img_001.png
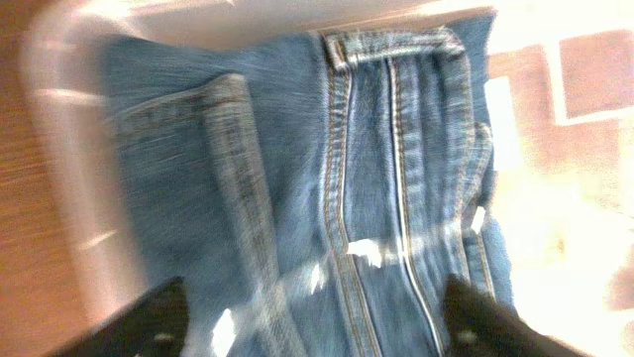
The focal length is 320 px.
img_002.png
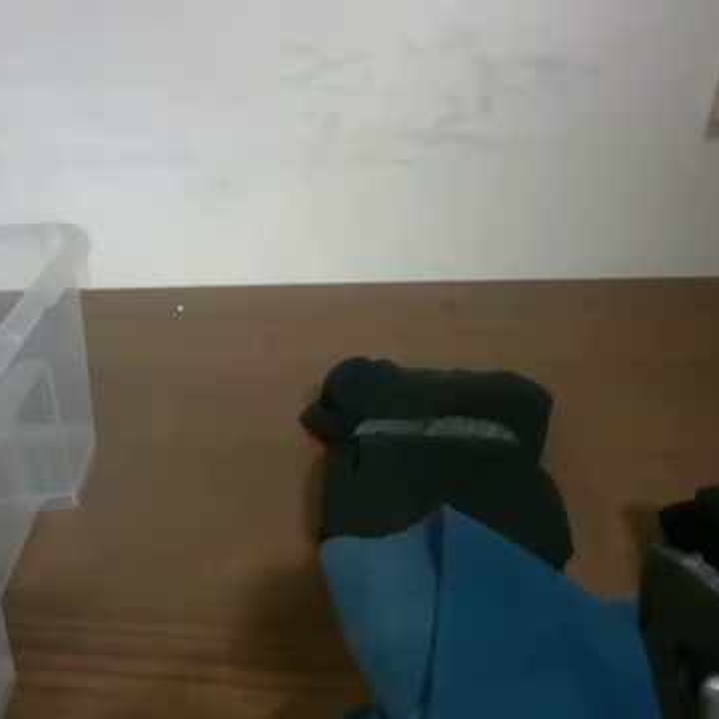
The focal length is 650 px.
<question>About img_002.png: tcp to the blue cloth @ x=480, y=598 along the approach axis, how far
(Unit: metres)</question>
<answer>0.088</answer>
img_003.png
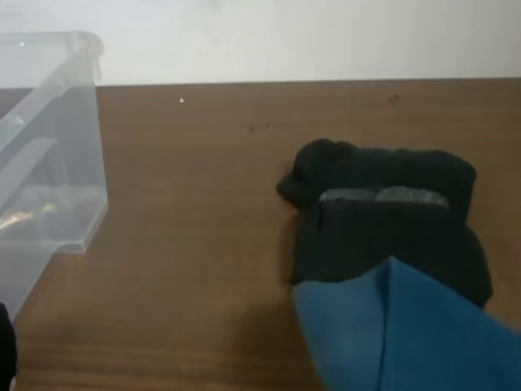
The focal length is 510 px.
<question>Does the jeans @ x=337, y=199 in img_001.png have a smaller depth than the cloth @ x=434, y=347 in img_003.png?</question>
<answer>yes</answer>
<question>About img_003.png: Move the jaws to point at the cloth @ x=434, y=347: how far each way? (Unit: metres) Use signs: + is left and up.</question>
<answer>-0.071, -0.089</answer>
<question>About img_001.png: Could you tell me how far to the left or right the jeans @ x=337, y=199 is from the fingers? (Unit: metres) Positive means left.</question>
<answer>-0.009</answer>
